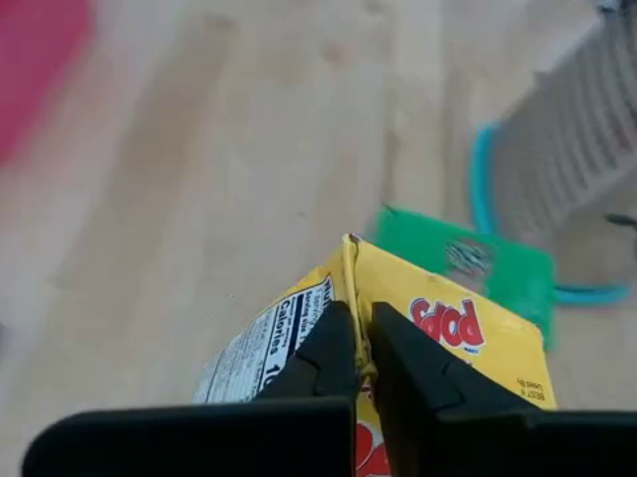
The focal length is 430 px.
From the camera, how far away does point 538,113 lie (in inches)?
11.18

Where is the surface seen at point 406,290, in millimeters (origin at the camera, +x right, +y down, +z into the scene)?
(23, 14, 114)

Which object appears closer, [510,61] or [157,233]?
[157,233]

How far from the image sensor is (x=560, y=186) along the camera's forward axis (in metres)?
0.254

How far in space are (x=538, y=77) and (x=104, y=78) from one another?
388 mm

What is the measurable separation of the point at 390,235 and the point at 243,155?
179 mm

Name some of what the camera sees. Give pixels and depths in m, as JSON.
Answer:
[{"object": "yellow box", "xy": [502, 355], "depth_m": 0.114}]

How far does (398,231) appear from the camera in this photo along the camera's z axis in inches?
6.55

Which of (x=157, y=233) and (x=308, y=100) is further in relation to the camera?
(x=308, y=100)

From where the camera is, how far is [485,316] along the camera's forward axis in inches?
4.73

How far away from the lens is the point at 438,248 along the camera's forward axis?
0.165 meters

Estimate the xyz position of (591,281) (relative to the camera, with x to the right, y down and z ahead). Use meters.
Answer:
(0.191, 0.030, 0.296)

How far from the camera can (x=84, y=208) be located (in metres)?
0.272

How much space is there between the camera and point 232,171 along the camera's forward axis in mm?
305

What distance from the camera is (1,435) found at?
21.1cm

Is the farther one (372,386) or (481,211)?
(481,211)

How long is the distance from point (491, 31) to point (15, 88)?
1.397ft

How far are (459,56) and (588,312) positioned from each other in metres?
0.257
